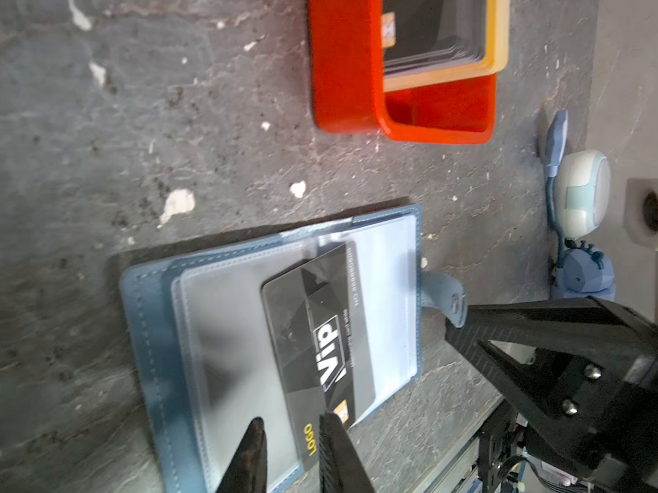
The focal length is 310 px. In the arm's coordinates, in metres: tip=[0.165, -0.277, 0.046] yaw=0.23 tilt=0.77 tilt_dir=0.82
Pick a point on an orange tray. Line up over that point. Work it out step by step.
Orange tray: pixel (448, 112)
Spot straight below the gripper: (248, 405)
Error right in the image ≈ 0.112 m
Error up in the image ≈ 0.120 m
Image right, in the arm's axes = (cos(yaw), sin(yaw)) = (cos(0.23), sin(0.23)) = (0.974, 0.228)
Image up, in the arm's axes = (-sin(yaw), cos(yaw)) = (-0.228, 0.974)
Move = error right · image right + error up · image up = 0.112 · (0.974, 0.228) + 0.120 · (-0.228, 0.974) = (0.082, 0.142) m
Goal = tip + move = (0.165, -0.277) + (0.082, 0.142) = (0.247, -0.135) m
Distance to move = √(0.082² + 0.142²) = 0.164 m
Lined up before the move (within 0.02 m)? 0.164 ≥ 0.02, so no
